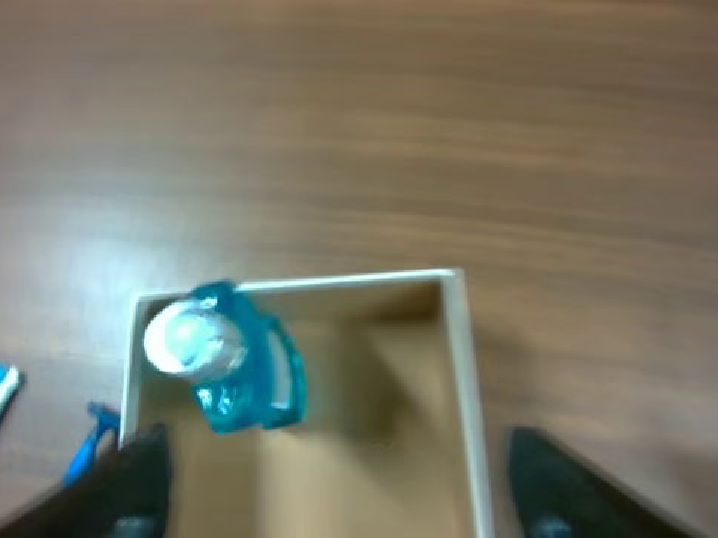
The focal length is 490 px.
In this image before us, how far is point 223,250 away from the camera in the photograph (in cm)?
39.3

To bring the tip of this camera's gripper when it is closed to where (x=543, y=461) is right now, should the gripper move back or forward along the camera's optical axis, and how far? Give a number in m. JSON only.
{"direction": "back", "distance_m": 0.019}

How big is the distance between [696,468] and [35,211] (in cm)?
54.7

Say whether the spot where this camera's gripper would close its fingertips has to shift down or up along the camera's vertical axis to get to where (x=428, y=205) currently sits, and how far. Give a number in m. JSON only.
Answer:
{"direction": "up", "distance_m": 0.086}

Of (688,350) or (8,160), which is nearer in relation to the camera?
(688,350)

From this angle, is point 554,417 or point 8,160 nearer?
point 554,417

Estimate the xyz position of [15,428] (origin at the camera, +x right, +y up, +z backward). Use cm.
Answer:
(-25.9, -12.0, -36.0)

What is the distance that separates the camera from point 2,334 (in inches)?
15.07

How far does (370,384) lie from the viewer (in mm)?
353

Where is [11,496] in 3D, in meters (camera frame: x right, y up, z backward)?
(-0.252, -0.166, -0.345)

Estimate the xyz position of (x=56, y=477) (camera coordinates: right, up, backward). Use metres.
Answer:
(-0.220, -0.152, -0.347)

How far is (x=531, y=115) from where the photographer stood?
412 mm

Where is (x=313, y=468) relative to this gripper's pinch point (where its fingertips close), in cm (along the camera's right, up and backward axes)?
(-3.0, -10.5, -24.3)

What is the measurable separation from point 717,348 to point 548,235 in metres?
0.140

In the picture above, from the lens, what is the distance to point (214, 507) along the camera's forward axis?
334 mm

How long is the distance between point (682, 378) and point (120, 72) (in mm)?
539

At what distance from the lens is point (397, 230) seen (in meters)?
0.389

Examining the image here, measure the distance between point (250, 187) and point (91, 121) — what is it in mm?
171

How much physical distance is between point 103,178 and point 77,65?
0.134 meters

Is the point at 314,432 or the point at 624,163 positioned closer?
the point at 314,432

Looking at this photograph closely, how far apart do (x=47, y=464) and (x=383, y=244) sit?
0.983 feet

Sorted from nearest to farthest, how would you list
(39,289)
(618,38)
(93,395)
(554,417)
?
(554,417)
(93,395)
(39,289)
(618,38)

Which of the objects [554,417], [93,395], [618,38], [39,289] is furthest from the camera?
[618,38]

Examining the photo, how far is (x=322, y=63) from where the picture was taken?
0.443 m

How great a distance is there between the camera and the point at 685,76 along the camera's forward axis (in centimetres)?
41.4

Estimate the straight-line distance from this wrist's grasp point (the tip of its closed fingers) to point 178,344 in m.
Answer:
0.120

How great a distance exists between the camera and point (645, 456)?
0.328m
